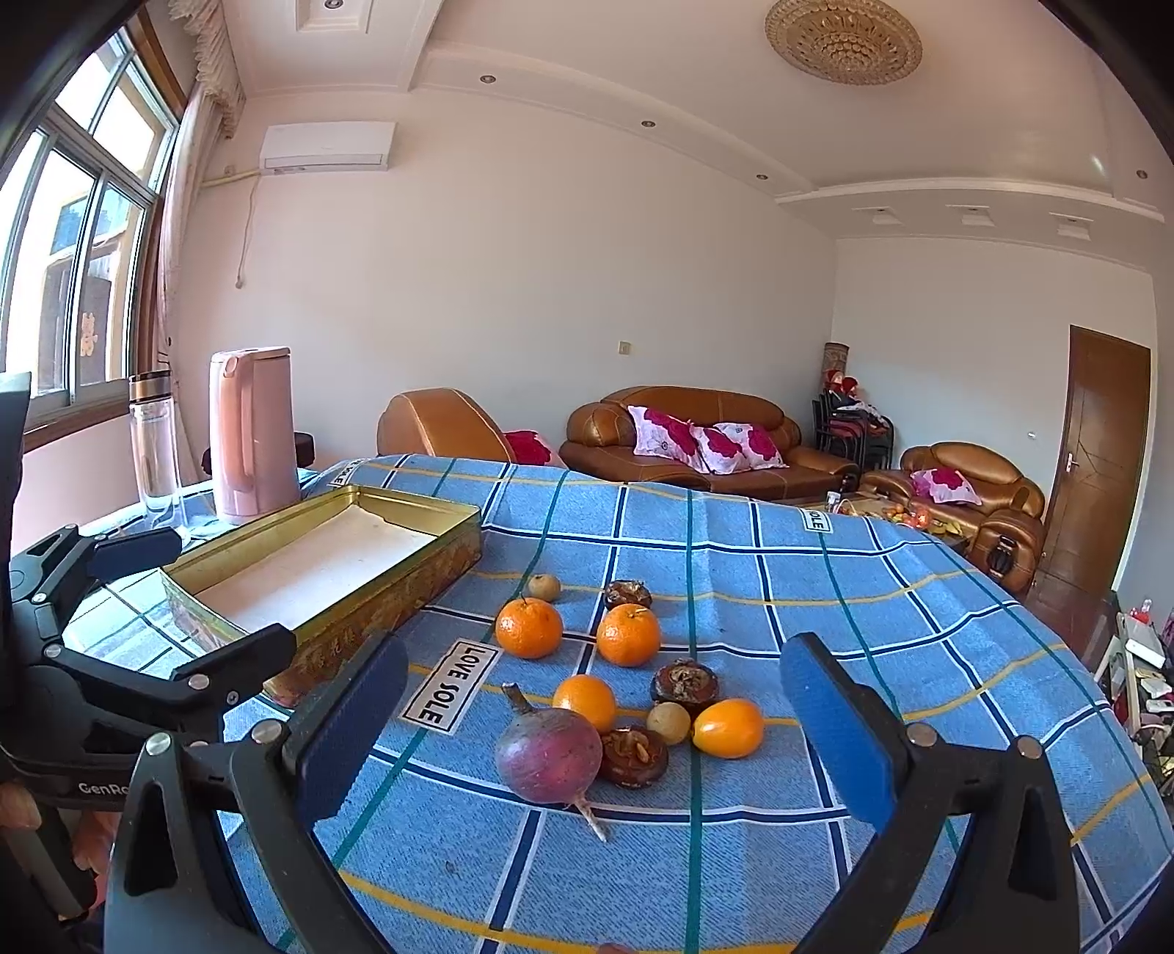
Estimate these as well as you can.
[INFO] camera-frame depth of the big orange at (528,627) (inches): 11.7
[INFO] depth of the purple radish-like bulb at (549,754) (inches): 7.0
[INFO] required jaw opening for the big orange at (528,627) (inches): 1.9
